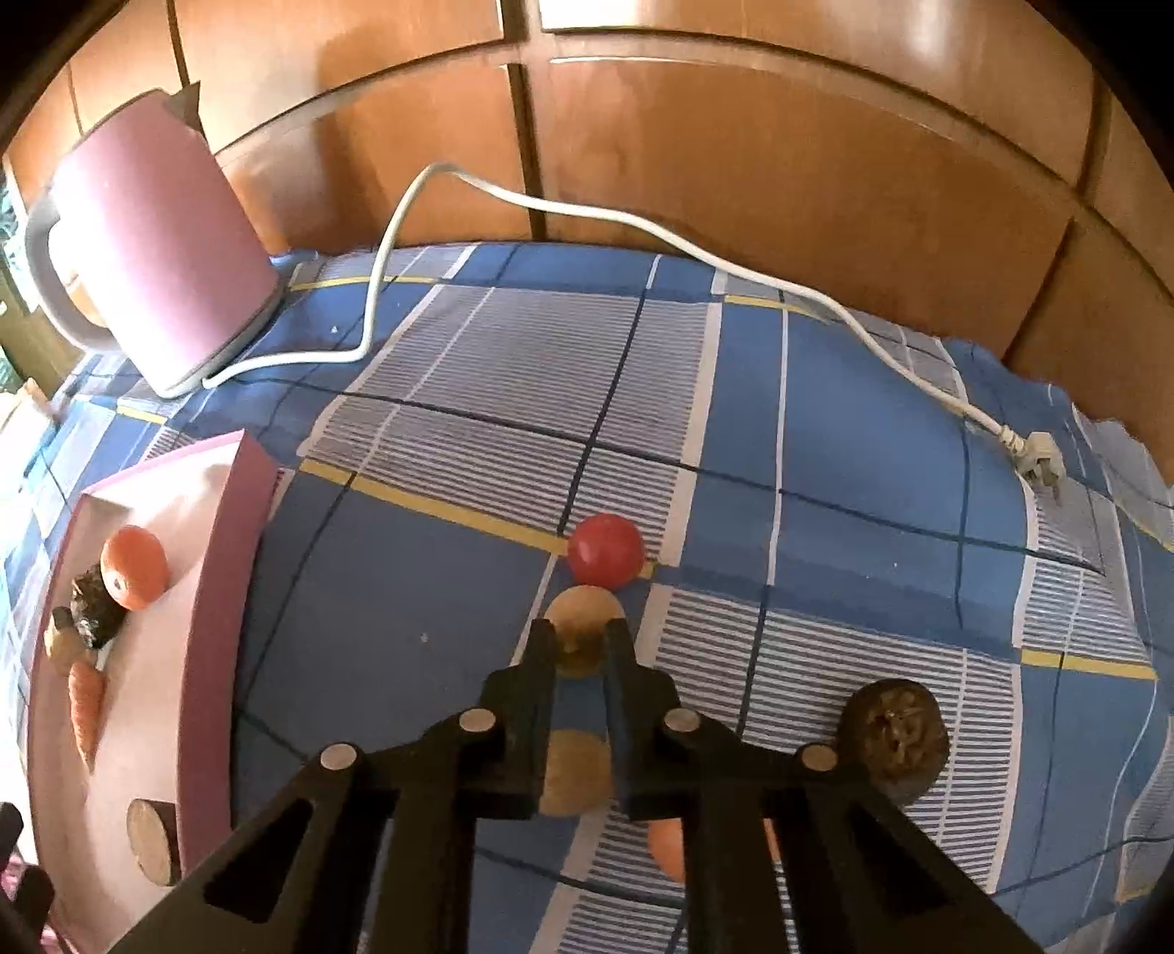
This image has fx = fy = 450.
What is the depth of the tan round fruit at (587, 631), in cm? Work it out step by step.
Actual size: about 2.7 cm
Opposite edges: (577, 585), (597, 671)
Size in pixels = sqrt((597 - 577)^2 + (671 - 585)^2) = 88 px
Distance from the camera = focal length * actual size / size in pixels = 450 * 2.7 / 88 = 13.8 cm
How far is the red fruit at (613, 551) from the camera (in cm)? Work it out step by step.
Actual size: about 2.4 cm
Opposite edges: (569, 544), (644, 557)
Size in pixels = sqrt((644 - 569)^2 + (557 - 544)^2) = 76 px
Distance from the camera = focal length * actual size / size in pixels = 450 * 2.4 / 76 = 14.2 cm
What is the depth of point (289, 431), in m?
0.193
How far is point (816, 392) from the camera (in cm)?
18.1
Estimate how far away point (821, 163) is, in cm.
17.9
